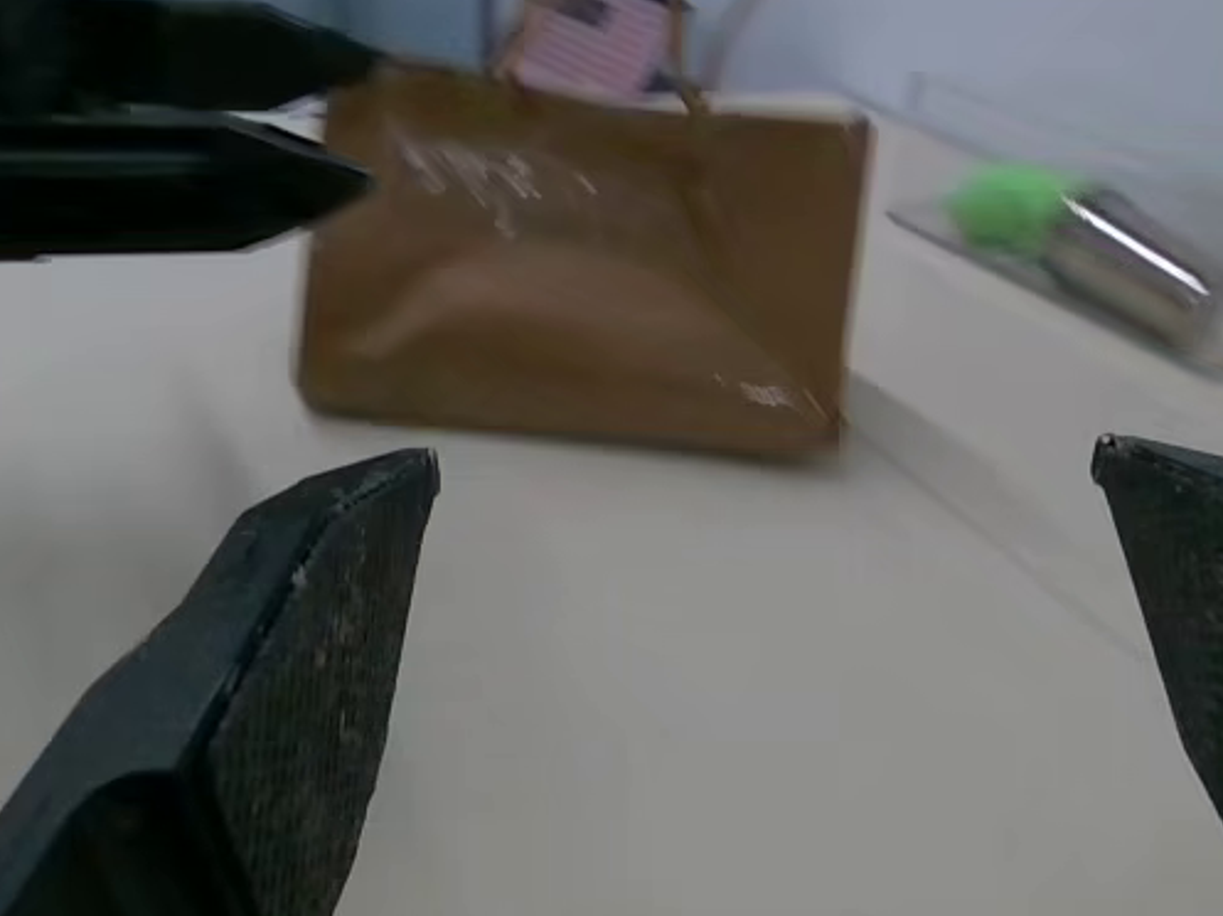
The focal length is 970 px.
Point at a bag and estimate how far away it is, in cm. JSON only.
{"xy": [559, 264], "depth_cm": 35.9}
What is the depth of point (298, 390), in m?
0.36
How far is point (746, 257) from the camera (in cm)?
35.6
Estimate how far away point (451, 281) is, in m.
0.36
